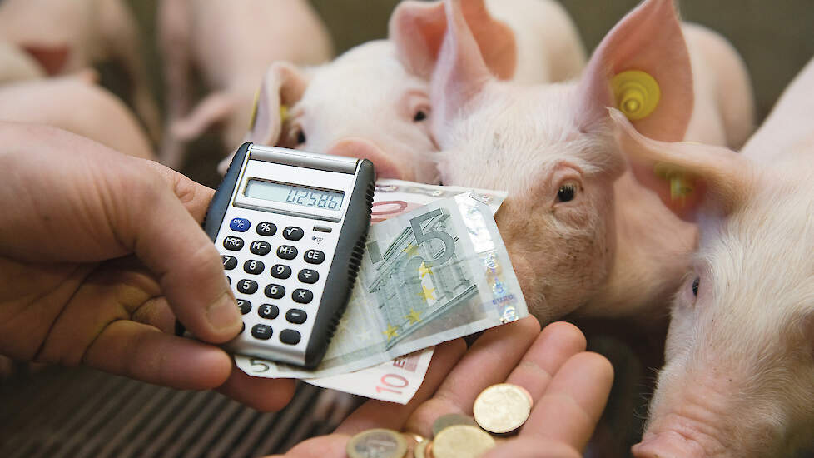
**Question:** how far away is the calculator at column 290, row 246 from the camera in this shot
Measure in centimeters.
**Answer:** 39.7 centimeters

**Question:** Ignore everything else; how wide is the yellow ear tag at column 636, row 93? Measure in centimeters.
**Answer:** 2.5 centimeters

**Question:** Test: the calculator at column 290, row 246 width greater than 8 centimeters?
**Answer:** no

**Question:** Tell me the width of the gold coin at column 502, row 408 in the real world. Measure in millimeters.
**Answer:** 23 millimeters

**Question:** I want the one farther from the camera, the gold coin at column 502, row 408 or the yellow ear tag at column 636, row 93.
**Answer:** the yellow ear tag

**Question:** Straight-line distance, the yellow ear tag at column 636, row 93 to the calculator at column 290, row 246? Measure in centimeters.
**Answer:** 19.4 centimeters

